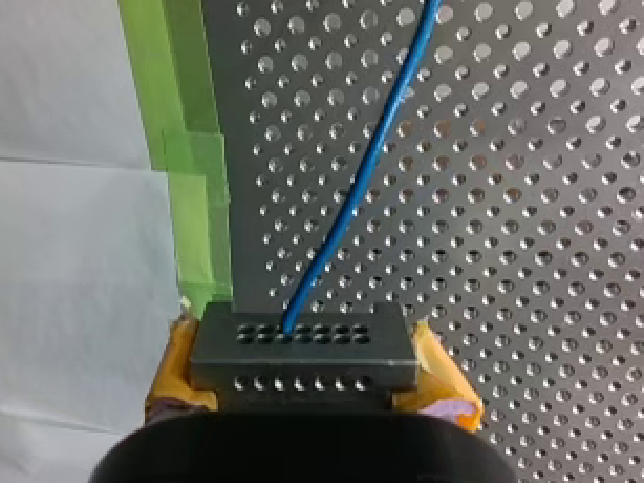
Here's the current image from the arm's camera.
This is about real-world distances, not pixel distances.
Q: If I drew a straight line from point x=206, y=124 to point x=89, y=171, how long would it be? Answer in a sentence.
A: The distance separating point x=206, y=124 and point x=89, y=171 is roughly 3.7 inches.
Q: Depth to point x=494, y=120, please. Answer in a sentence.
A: From the lens, point x=494, y=120 is about 14.1 inches away.
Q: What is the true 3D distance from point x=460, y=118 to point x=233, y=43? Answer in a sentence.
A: The direct distance between point x=460, y=118 and point x=233, y=43 works out to 5.4 inches.
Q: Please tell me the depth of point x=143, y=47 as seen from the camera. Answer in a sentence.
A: In this image, the depth of point x=143, y=47 is roughly 14.8 inches.
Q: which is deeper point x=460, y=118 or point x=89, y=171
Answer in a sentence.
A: In this photo, of point x=460, y=118 and point x=89, y=171, the more distant one is point x=89, y=171.
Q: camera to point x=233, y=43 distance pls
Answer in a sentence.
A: The estimated depth of point x=233, y=43 from the camera is 14.4 inches.
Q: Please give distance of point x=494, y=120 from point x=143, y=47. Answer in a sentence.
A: Going straight from point x=494, y=120 to point x=143, y=47 covers 8.2 inches.
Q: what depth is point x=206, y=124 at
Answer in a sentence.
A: The camera depth at point x=206, y=124 is 15.3 inches.
